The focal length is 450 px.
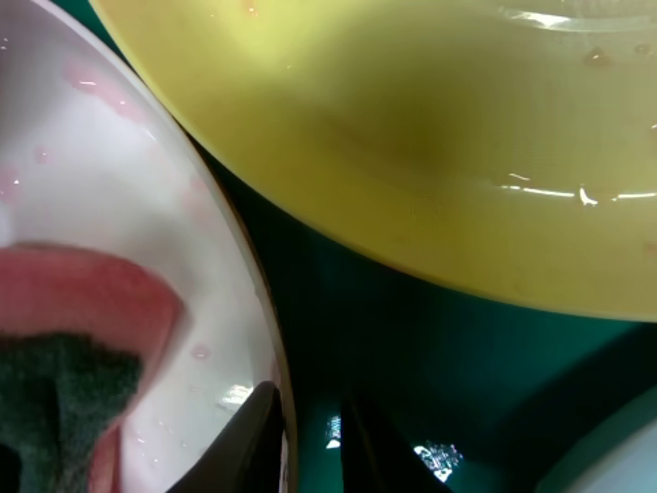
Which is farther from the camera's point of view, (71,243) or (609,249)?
(71,243)

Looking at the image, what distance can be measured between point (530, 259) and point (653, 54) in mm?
38

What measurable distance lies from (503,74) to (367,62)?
0.024m

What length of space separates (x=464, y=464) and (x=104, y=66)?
117mm

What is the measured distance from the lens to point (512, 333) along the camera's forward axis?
0.304 feet

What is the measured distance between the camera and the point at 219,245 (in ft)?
0.314

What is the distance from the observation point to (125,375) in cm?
9.7

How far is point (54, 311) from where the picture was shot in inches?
3.65

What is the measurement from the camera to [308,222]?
0.070 meters

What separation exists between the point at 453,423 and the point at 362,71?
7.6 centimetres

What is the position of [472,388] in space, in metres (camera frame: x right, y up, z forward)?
(0.031, -0.030, 0.096)

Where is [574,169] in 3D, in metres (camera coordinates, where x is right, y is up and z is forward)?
(0.044, 0.014, 0.080)

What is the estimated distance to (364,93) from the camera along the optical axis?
84 mm

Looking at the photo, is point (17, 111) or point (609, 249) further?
point (17, 111)

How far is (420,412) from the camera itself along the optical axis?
0.099m

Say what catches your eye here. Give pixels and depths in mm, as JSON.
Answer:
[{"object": "yellow-green plate", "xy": [451, 123], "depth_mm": 82}]

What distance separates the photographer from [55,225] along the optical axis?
0.104 m
